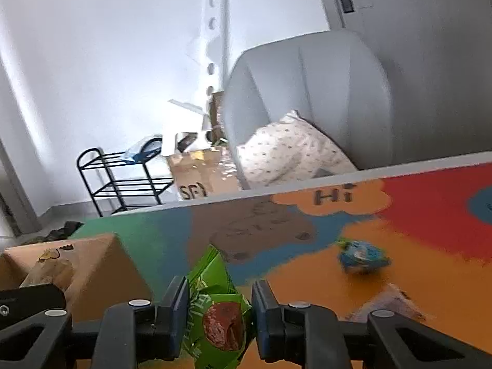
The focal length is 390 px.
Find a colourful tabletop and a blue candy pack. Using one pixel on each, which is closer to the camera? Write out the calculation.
Colourful tabletop: at (471, 292), depth ≈ 26.4 cm
Blue candy pack: at (359, 257), depth ≈ 32.0 cm
Depths: 26.4 < 32.0
Closer: colourful tabletop
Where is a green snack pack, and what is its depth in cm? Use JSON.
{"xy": [214, 318], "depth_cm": 12.0}
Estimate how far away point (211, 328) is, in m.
0.120
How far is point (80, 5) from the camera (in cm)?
203.2
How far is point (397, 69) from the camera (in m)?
1.682
